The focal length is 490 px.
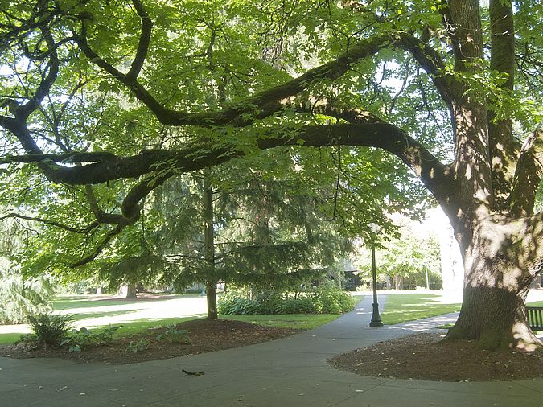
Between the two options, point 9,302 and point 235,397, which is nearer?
point 235,397

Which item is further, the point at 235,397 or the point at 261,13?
the point at 261,13

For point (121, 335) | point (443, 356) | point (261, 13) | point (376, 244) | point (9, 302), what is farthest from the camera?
point (9, 302)

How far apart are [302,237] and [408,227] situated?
3386 cm

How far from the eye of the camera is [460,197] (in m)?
9.02

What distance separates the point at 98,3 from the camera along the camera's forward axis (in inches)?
290

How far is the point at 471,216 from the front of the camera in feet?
29.0

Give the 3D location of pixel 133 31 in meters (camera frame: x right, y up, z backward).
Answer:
(-2.42, 3.04, -8.87)

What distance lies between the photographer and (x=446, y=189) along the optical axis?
919 cm

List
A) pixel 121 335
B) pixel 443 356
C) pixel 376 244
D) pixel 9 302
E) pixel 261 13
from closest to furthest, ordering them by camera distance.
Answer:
pixel 443 356 → pixel 261 13 → pixel 376 244 → pixel 121 335 → pixel 9 302

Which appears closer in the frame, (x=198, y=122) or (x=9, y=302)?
(x=198, y=122)

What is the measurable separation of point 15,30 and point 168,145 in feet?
28.3

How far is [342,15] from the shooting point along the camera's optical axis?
8740mm

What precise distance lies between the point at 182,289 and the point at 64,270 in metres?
3.29

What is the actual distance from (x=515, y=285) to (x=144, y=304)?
32.2m

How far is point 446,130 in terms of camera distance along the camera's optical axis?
47.6 ft

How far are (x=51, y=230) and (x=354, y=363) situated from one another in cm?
944

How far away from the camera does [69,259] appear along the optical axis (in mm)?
13239

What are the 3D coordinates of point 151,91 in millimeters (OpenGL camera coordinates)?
(-2820, 2650, -11811)

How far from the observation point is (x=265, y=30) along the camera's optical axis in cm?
1171

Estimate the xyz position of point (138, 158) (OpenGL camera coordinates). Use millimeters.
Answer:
(-2523, 865, -9536)

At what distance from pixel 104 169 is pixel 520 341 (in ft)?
26.6

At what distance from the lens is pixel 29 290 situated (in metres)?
22.1
